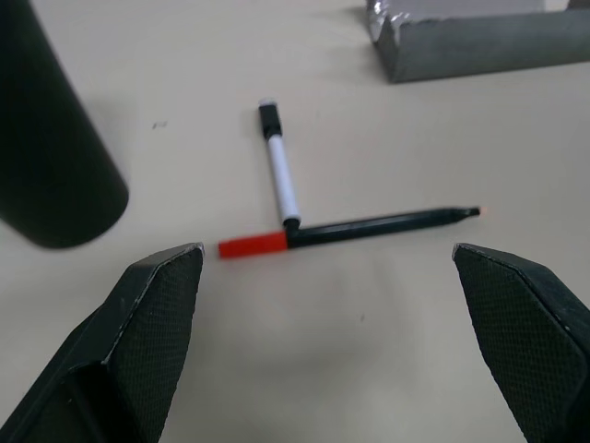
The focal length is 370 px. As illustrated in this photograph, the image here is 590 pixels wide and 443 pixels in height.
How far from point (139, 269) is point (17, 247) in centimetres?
15.5

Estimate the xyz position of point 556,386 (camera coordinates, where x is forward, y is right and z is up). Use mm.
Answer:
(62, 45, -28)

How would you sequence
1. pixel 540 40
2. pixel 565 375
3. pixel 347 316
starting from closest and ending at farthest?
pixel 565 375, pixel 347 316, pixel 540 40

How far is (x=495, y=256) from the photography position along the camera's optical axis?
85mm

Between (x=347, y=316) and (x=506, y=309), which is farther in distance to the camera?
(x=347, y=316)

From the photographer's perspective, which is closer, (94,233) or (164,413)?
(164,413)

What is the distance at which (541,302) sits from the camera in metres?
0.07

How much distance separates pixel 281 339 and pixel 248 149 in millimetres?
119

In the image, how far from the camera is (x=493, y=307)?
0.270ft

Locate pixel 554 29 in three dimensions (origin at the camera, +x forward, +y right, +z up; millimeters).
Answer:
(238, 172, 129)

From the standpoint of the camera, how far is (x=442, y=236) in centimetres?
16.8

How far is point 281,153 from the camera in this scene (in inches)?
8.10

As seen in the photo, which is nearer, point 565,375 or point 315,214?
point 565,375

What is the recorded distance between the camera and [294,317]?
0.476 ft

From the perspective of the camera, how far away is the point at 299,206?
0.610 ft

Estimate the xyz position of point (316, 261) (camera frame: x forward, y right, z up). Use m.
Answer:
(0.166, 0.009, -0.017)

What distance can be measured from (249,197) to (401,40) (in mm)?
146

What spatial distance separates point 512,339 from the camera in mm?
75

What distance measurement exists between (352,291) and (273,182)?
76 mm

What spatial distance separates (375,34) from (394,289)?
0.708 ft

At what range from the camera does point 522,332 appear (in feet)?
0.23

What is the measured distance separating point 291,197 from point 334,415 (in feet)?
0.35

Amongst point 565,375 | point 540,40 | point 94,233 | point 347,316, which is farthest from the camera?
point 540,40
